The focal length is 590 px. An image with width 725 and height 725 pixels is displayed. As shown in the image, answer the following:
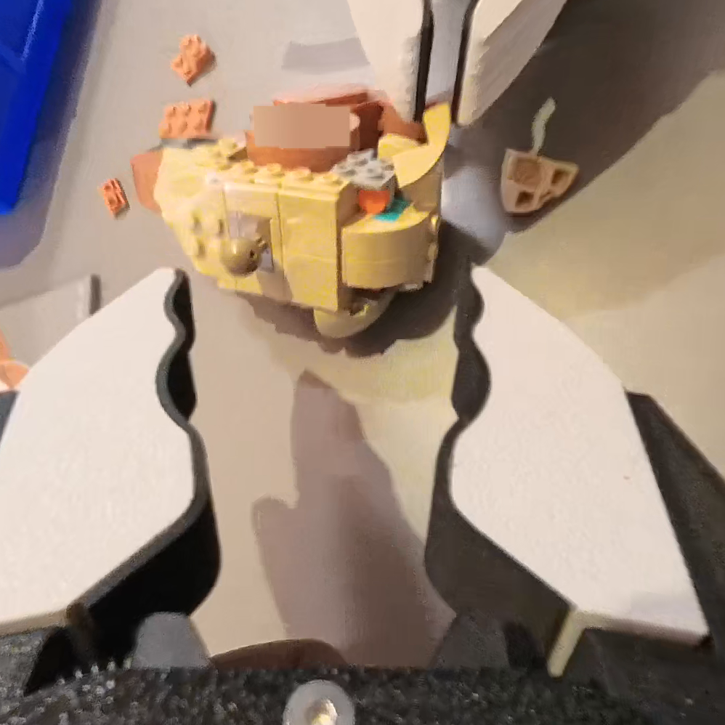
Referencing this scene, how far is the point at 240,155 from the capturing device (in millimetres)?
163

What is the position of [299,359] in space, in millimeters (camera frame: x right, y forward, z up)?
(-21, 191, 2)

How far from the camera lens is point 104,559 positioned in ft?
0.22

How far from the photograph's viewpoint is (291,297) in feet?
0.53

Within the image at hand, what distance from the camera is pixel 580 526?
0.240 feet

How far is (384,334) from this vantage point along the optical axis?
182 mm

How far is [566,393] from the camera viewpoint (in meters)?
0.09

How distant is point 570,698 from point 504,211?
0.15 metres

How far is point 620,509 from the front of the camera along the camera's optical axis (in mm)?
76

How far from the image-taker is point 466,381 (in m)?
0.10

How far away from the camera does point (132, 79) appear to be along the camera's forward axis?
0.26m

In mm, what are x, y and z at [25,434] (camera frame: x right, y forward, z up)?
(-47, 80, -10)

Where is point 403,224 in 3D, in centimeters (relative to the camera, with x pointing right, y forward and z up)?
(1.0, 14.4, 3.5)
